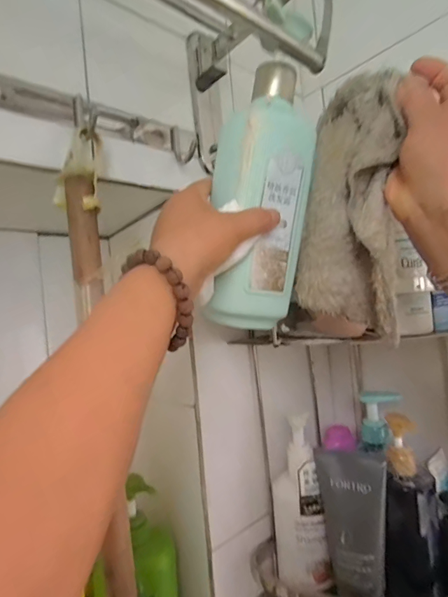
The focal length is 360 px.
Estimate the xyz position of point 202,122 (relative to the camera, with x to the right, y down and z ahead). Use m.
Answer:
(-0.027, -0.226, 0.467)

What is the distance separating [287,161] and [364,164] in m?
0.061

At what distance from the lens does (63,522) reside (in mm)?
138

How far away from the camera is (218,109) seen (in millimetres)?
464

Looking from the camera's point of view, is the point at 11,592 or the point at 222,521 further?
the point at 222,521

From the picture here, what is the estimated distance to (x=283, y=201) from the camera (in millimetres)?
308

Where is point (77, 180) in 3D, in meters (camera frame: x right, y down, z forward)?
(-0.122, -0.099, 0.304)

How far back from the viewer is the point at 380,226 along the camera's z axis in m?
0.275

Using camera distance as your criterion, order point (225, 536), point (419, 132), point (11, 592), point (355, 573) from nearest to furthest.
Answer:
point (11, 592) < point (419, 132) < point (355, 573) < point (225, 536)

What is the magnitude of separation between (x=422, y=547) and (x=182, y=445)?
0.938 feet

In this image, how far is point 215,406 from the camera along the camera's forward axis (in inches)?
17.99

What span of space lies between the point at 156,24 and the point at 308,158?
278mm

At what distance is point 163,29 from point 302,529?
0.601 meters

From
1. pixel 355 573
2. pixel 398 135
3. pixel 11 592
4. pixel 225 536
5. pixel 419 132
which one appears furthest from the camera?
pixel 225 536

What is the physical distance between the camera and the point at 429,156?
24.2cm

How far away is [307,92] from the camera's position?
58.6cm

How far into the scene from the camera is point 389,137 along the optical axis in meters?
0.275

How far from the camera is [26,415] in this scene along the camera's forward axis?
0.520ft

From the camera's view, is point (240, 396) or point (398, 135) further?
point (240, 396)

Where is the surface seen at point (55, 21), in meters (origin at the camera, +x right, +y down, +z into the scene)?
(-0.196, -0.323, 0.424)

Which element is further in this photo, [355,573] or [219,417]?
[219,417]

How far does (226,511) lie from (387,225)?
1.304 feet

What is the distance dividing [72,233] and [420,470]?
417 mm
